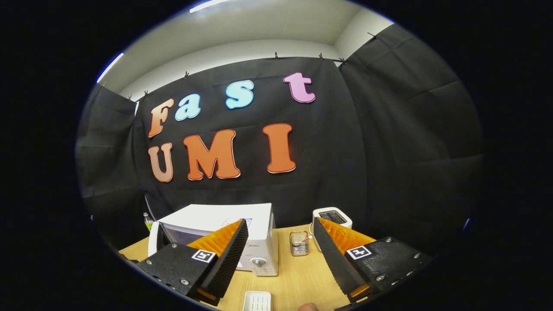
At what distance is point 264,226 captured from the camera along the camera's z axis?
345mm

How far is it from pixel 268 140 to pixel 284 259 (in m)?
0.697

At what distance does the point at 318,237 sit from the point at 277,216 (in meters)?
0.730

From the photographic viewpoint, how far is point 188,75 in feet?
2.542

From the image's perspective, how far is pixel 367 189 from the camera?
82.3cm

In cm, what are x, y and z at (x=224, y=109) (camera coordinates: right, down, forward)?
(-33.7, -35.4, 77.5)

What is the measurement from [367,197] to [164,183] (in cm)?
150.6

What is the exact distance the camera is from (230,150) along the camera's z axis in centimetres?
77.2

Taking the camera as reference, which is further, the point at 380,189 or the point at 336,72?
the point at 336,72

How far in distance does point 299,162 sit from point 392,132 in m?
0.625

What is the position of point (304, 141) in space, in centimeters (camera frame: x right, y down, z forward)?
(16.2, -12.0, 79.8)

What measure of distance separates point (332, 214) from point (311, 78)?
98.3 centimetres

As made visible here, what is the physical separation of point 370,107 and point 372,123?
0.126 metres

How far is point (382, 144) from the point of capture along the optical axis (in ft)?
2.238

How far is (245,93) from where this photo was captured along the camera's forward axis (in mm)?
777

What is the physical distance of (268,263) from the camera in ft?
0.959

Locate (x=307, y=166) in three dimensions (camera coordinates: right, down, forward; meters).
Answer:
(0.177, 0.053, 0.801)

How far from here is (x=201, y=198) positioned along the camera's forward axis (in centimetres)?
77.1

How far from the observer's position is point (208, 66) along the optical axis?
86.5 centimetres
